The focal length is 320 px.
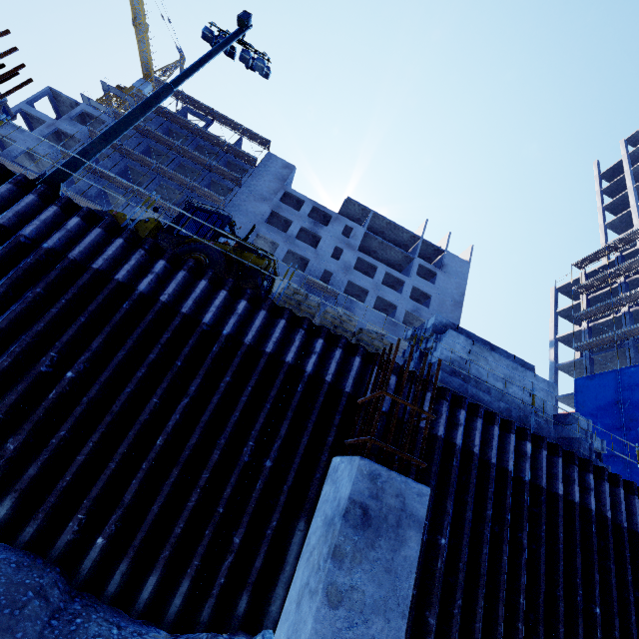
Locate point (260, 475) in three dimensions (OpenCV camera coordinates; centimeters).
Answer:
(-113, 298, 609)

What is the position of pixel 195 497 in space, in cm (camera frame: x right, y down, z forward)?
(-220, 315, 564)

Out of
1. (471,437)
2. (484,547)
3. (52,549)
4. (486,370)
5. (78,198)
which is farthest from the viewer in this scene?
(78,198)

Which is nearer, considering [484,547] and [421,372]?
[421,372]

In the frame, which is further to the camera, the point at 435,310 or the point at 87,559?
the point at 435,310

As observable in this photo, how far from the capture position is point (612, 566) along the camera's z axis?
7531 mm

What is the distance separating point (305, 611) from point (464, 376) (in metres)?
8.43

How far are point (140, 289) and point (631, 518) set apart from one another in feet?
43.9

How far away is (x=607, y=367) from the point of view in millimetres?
34375

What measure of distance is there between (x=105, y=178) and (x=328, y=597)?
42042 millimetres

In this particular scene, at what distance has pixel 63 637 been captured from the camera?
156 inches

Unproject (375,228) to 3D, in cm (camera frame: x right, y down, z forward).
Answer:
(823, -1332, 4659)

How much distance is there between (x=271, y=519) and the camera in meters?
5.87

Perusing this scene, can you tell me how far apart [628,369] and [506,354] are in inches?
1058

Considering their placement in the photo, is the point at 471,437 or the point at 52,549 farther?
the point at 471,437

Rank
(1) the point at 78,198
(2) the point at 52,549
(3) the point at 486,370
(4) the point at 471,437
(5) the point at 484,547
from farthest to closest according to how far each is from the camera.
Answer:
1. (1) the point at 78,198
2. (3) the point at 486,370
3. (4) the point at 471,437
4. (5) the point at 484,547
5. (2) the point at 52,549

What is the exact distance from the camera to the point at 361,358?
778 centimetres

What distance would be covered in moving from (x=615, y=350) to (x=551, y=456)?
109 ft

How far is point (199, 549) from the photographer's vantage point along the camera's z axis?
5.38 m

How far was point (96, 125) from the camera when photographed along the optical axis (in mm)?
38688

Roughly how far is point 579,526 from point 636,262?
124 ft

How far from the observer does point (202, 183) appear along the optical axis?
37.5 m

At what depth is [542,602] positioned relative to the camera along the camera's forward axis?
673cm
